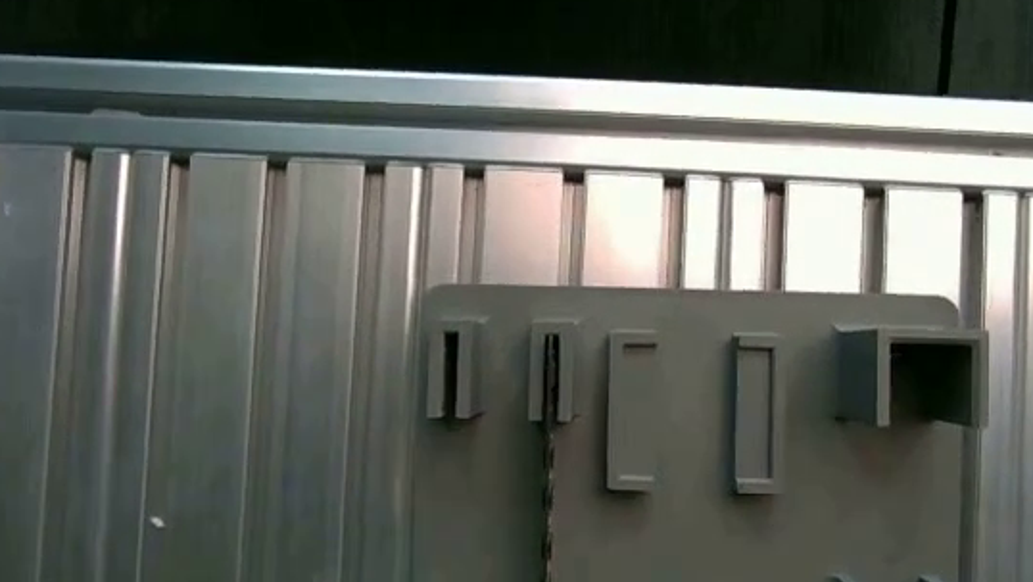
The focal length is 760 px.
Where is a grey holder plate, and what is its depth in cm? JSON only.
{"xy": [719, 486], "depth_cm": 29.0}
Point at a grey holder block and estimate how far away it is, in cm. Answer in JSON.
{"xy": [949, 365], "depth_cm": 27.1}
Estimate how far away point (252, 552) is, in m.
0.296
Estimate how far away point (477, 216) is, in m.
0.304
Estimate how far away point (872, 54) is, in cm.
111.3
